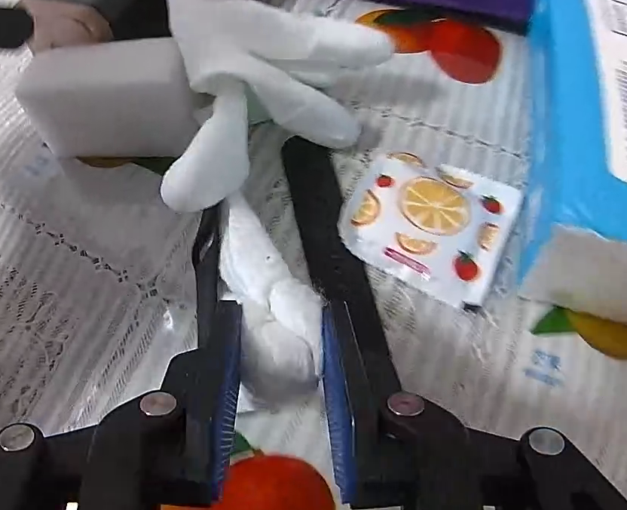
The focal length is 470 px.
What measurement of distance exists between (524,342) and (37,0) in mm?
272

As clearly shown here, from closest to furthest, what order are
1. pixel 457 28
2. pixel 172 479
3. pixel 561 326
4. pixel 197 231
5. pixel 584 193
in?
pixel 172 479 → pixel 584 193 → pixel 561 326 → pixel 197 231 → pixel 457 28

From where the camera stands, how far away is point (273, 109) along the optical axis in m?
0.174

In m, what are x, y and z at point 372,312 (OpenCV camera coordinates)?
(0.021, 0.021, 0.164)

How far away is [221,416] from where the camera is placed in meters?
0.079

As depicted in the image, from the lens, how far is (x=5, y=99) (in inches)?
9.38

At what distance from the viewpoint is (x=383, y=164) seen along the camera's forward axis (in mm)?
189

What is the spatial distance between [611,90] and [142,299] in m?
0.193

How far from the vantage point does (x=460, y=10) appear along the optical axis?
235mm

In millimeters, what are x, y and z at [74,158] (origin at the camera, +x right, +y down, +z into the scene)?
(-120, -46, 208)

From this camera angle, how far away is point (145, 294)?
0.577 feet

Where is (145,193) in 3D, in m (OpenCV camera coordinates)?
(-0.075, -0.026, 0.197)

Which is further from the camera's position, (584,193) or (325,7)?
(325,7)

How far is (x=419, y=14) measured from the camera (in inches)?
9.39

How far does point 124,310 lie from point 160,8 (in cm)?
14.8

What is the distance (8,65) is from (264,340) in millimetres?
289

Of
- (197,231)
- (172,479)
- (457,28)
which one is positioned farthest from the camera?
(457,28)

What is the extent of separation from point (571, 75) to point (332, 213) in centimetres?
10.6

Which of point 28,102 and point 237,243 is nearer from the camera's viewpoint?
point 237,243

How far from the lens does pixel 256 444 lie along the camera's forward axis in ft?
0.490

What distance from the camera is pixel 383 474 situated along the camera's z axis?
0.068 m

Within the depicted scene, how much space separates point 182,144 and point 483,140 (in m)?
0.136

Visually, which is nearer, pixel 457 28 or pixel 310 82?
pixel 310 82
